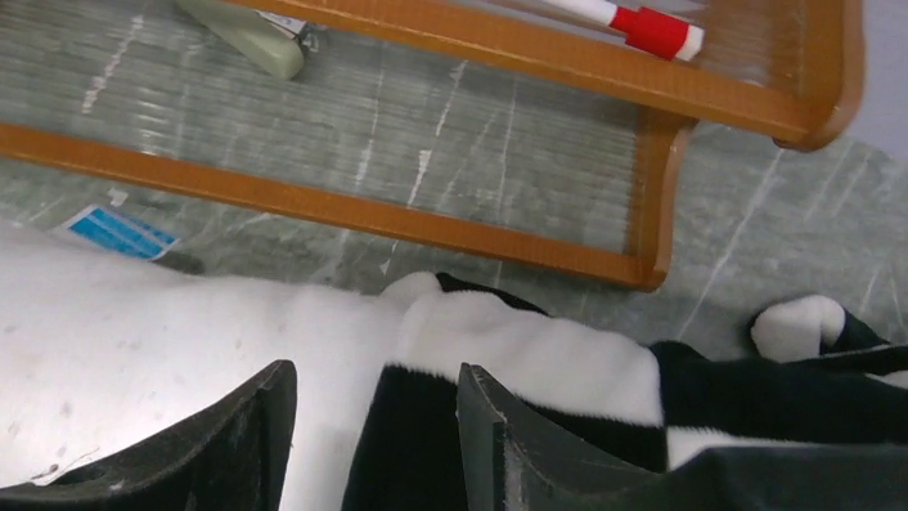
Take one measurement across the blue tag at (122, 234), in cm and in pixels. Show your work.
True size ≈ 6.0 cm
Edge pixels: (77, 214), (165, 254)
Size in pixels = sqrt((165 - 77)^2 + (254 - 214)^2) = 97 px
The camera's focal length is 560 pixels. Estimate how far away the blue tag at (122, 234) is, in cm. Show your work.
Distance = focal length * true size / size in pixels = 560 * 6.0 / 97 = 34.6 cm
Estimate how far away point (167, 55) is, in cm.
38.2
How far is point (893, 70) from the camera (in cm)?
40.7
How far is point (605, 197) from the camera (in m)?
0.410
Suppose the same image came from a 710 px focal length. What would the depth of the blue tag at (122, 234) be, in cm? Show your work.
Distance = focal length * true size / size in pixels = 710 * 6.0 / 97 = 43.9 cm
